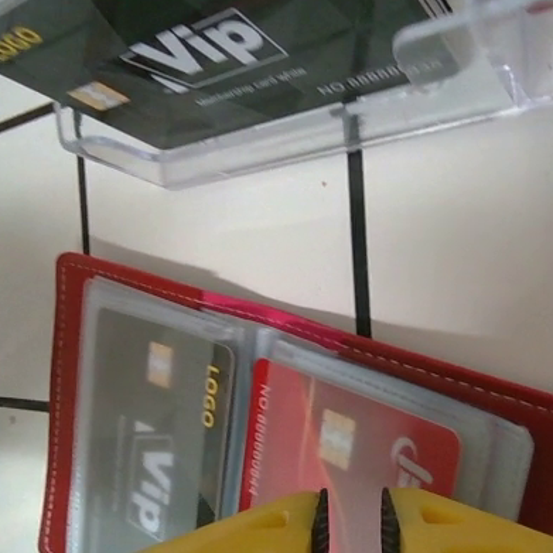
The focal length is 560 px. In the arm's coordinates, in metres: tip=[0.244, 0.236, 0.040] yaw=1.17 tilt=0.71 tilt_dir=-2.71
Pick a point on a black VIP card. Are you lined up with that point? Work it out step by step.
Black VIP card: pixel (153, 441)
Where the gripper would land if lowered straight down: (401, 491)
Offset right in the picture ≈ -0.074 m
Offset up in the picture ≈ 0.000 m
Picture right, in the arm's axes = (cos(yaw), sin(yaw)) = (cos(1.17), sin(1.17)) = (0.390, 0.921)
Picture up, in the arm's axes = (-sin(yaw), cos(yaw)) = (-0.921, 0.390)
Move = offset right · picture right + offset up · picture up = -0.074 · (0.390, 0.921) + 0.000 · (-0.921, 0.390) = (-0.029, -0.068) m
Target = tip + move = (0.244, 0.236) + (-0.029, -0.068) = (0.215, 0.168) m
Distance to move = √((-0.029)² + (-0.068)²) = 0.074 m
Lined up (within 0.02 m)? 0.074 ≥ 0.02, so no
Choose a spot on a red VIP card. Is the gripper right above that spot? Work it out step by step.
Red VIP card: pixel (301, 434)
Where the gripper would land if lowered straight down: (401, 491)
Offset right in the picture ≈ -0.024 m
Offset up in the picture ≈ 0.008 m
Picture right, in the arm's axes = (cos(yaw), sin(yaw)) = (cos(1.17), sin(1.17)) = (0.390, 0.921)
Picture up, in the arm's axes = (-sin(yaw), cos(yaw)) = (-0.921, 0.390)
Move = offset right · picture right + offset up · picture up = -0.024 · (0.390, 0.921) + 0.008 · (-0.921, 0.390) = (-0.017, -0.019) m
Target = tip + move = (0.244, 0.236) + (-0.017, -0.019) = (0.227, 0.217) m
Distance to move = √((-0.017)² + (-0.019)²) = 0.025 m
Lined up (within 0.02 m)? 0.025 ≥ 0.02, so no
